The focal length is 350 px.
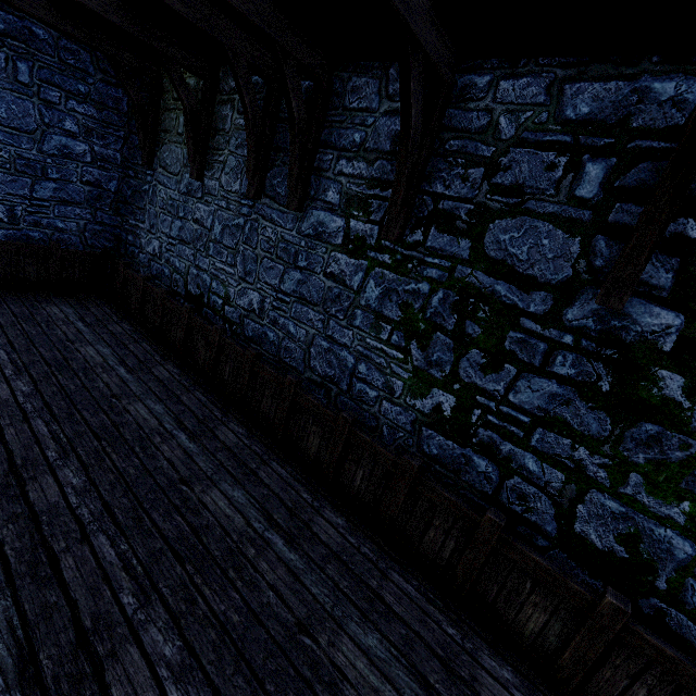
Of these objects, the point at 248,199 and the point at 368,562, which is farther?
the point at 248,199

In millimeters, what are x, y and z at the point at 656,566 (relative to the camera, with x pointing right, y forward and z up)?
(2551, 2879, -1804)

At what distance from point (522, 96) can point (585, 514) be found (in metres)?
3.88

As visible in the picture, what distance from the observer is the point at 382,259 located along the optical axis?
423cm

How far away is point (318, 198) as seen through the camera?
4770 millimetres

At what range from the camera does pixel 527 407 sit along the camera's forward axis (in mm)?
3377

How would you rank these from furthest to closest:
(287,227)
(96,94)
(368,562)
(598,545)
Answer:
1. (96,94)
2. (287,227)
3. (368,562)
4. (598,545)

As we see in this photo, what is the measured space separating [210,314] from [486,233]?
5.02 meters

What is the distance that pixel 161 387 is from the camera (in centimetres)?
558

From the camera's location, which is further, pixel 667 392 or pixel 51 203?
pixel 51 203

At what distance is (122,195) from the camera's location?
7.96 m

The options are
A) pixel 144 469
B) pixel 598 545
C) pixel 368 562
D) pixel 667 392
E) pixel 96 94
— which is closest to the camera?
pixel 667 392

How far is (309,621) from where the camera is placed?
2979 millimetres

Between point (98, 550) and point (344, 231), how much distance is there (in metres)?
4.19

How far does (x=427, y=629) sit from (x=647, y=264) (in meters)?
3.69

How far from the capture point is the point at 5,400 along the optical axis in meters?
4.31

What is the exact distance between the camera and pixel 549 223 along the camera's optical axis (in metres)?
3.16

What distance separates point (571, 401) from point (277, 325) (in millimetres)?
3948

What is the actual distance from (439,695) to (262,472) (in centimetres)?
276

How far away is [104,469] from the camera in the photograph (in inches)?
150

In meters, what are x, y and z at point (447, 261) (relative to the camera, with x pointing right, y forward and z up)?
(1.07, 3.75, 0.93)

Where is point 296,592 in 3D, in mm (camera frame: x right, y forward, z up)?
(-472, 3180, -2231)

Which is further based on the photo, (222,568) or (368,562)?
(368,562)
